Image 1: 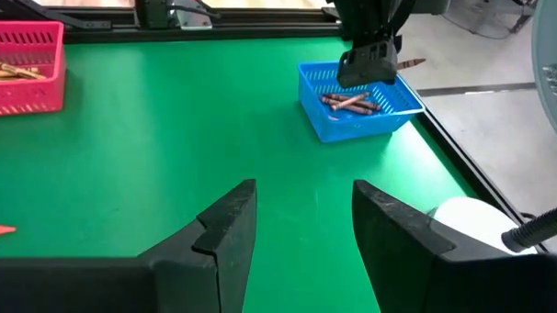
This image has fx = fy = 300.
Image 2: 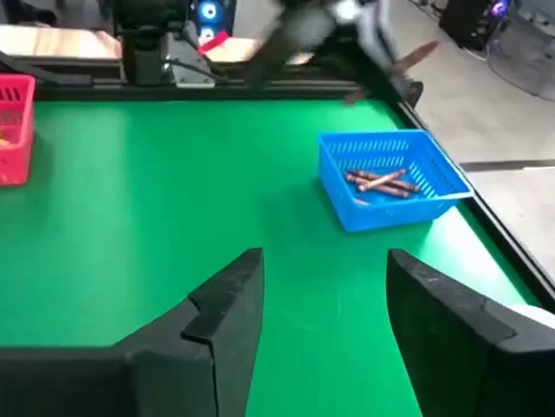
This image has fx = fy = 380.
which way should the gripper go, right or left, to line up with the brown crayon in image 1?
Right
